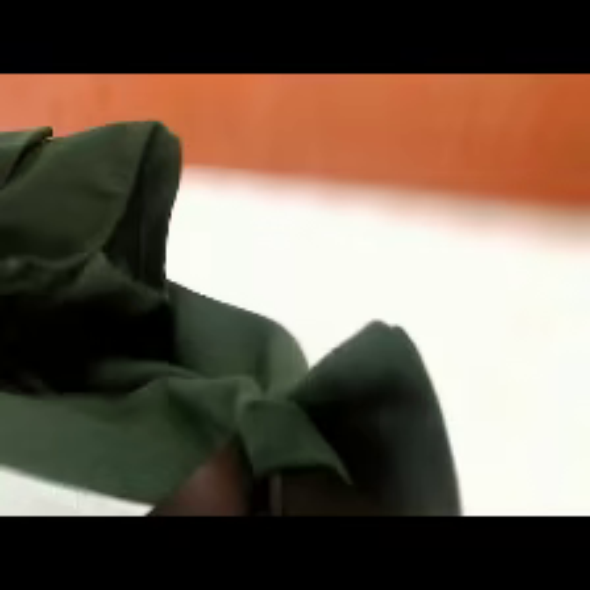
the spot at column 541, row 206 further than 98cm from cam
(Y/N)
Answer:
N
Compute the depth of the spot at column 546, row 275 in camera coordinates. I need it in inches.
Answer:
20.7in
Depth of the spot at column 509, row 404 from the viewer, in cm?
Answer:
51.2cm
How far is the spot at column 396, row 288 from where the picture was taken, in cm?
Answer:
58.4cm
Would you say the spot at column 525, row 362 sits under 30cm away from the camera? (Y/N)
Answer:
N
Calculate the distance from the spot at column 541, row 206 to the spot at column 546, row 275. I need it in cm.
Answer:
7.0cm
